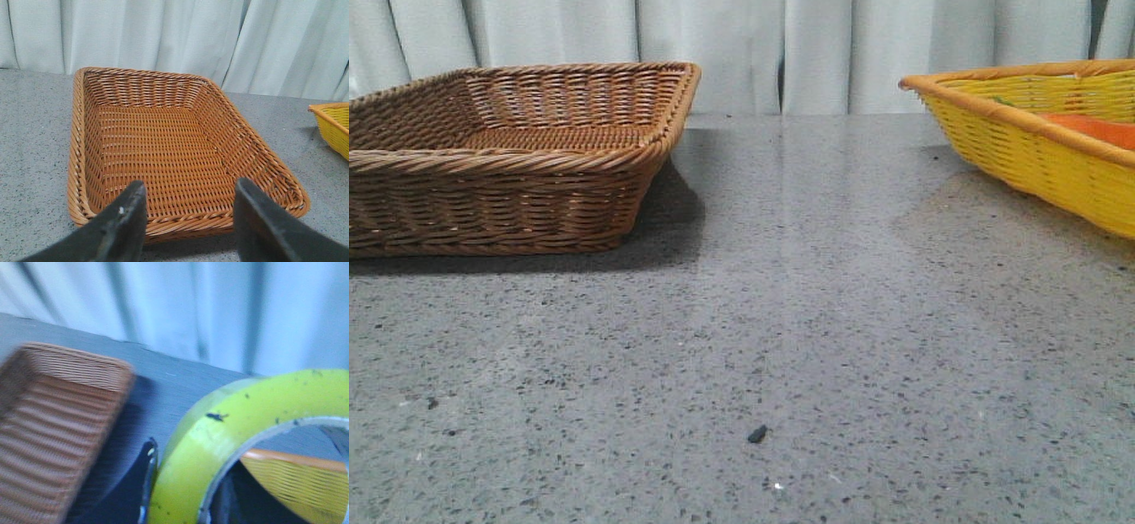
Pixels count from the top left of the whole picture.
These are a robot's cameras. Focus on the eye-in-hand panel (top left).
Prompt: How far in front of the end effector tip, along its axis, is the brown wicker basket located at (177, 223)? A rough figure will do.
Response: 11 centimetres more.

